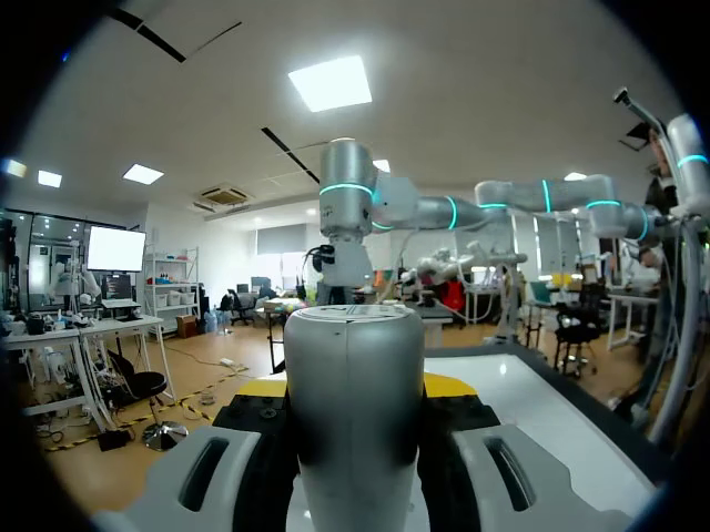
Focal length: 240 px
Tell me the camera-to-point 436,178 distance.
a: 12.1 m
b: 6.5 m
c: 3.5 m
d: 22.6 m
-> c
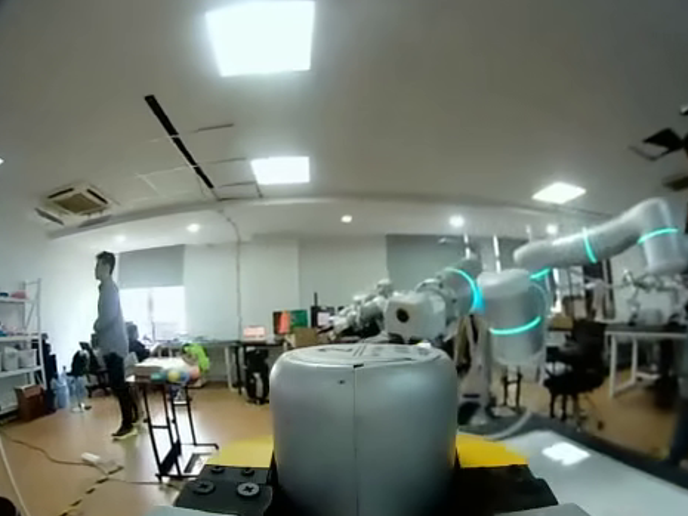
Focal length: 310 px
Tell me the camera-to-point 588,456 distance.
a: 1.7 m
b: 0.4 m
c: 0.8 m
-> b
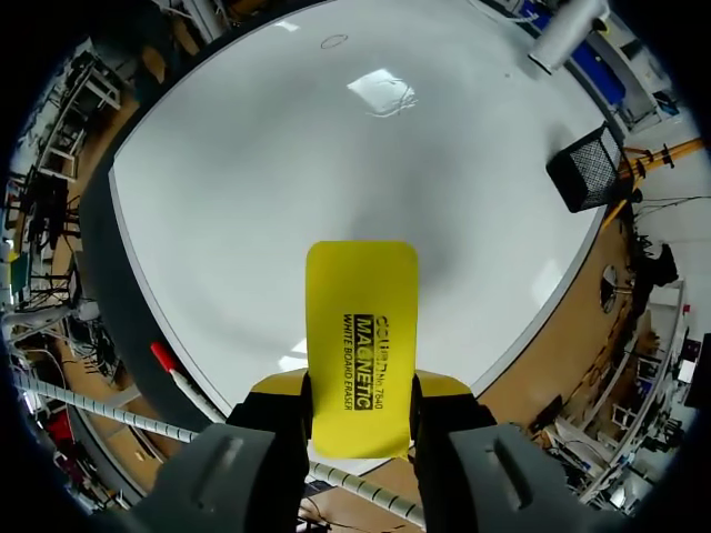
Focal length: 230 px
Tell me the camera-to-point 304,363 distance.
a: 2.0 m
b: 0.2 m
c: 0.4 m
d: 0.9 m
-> b
